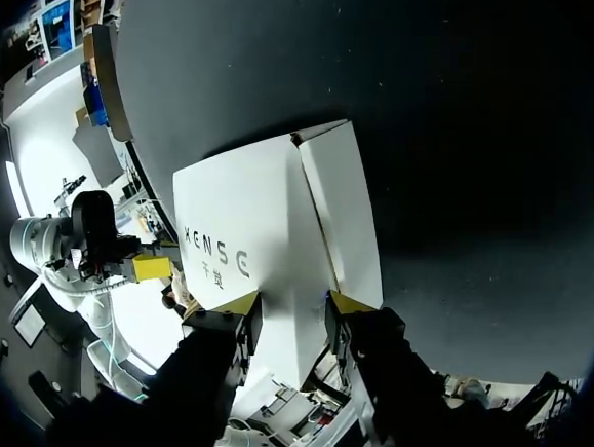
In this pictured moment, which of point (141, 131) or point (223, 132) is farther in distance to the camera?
point (141, 131)

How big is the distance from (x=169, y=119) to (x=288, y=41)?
24.2 cm

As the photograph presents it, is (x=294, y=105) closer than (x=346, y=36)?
No

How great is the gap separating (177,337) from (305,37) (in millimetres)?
4233

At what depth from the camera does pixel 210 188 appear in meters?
0.141

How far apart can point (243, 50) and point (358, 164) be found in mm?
108

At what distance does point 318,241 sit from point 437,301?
98 mm

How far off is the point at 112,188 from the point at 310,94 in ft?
11.017

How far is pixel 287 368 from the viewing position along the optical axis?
118mm

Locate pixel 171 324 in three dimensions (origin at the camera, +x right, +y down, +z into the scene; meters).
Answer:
(-2.163, 1.763, 3.008)

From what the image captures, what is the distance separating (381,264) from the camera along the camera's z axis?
0.450 feet

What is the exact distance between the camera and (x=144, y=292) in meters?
2.745

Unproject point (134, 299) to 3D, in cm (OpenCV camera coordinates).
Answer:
(-263.3, 126.1, 263.7)

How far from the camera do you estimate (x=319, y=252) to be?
10.4 centimetres

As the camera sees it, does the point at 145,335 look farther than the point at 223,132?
Yes

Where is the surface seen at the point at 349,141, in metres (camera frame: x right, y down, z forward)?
(0.026, -0.040, 0.098)

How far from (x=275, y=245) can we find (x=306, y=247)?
0.015 metres

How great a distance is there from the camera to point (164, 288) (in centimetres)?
275.4

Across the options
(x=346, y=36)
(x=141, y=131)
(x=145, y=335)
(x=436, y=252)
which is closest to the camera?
(x=346, y=36)

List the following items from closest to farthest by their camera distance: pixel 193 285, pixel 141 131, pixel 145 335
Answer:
pixel 193 285 < pixel 141 131 < pixel 145 335

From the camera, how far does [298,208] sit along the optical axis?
0.095 metres

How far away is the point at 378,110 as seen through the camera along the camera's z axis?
85 mm

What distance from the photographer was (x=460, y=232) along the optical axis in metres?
0.087
